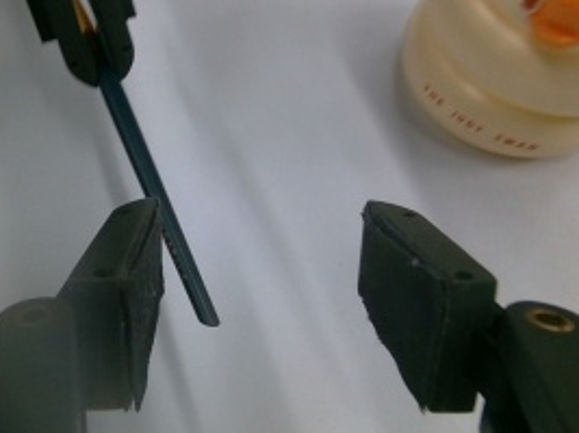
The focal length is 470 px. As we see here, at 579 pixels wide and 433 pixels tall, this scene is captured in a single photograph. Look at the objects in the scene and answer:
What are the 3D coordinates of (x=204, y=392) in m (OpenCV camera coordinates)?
(-0.033, 0.068, 0.180)

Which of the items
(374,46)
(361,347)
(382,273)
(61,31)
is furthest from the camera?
(374,46)

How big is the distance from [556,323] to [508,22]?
136mm

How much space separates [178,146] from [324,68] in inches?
3.37

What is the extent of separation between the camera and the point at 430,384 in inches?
3.03

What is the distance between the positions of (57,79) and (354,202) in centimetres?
16.3

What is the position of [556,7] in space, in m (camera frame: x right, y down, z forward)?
(0.079, -0.063, 0.153)

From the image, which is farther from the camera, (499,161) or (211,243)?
(499,161)

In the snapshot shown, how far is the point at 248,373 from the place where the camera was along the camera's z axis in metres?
0.184

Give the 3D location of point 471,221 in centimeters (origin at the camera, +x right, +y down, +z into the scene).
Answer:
(7.8, 0.2, 21.8)

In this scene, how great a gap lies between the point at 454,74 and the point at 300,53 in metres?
0.080

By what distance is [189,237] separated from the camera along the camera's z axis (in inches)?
8.01

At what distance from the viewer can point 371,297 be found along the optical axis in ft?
0.318

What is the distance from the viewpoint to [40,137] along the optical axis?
21.5cm

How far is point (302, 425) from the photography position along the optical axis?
0.179m

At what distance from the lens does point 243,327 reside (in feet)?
0.626

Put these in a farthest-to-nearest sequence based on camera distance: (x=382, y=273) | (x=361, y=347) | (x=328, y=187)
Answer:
(x=328, y=187) > (x=361, y=347) > (x=382, y=273)

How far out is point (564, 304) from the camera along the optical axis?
0.679 feet

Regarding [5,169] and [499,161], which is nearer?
[5,169]

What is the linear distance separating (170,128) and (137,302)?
0.535ft

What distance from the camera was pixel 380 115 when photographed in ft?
0.775

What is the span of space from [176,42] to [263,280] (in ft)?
0.452
